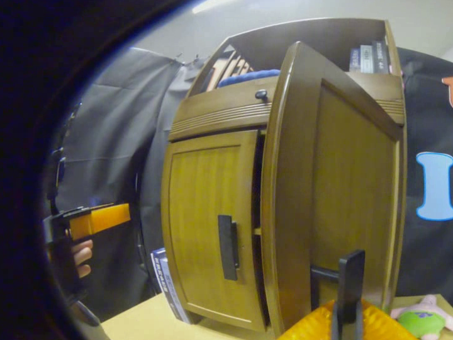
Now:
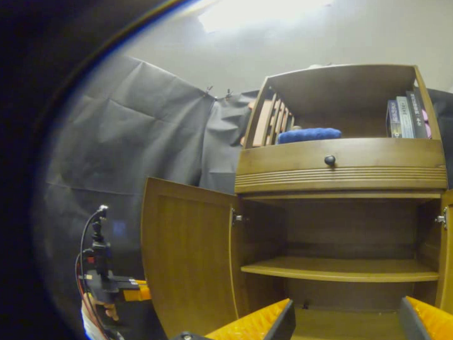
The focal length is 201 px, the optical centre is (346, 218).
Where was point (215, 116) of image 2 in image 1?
[179, 79]
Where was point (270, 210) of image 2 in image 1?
hidden
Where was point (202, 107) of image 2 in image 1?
[167, 72]
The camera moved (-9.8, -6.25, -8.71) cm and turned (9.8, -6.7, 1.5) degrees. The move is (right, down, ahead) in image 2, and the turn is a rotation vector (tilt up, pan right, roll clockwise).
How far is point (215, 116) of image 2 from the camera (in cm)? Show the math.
In image 1: (179, 79)
Lens distortion: too large to triangulate
Depth ≈ 82.9 cm
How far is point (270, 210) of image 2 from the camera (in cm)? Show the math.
In image 1: hidden, so can't triangulate
Depth ≈ 70.8 cm
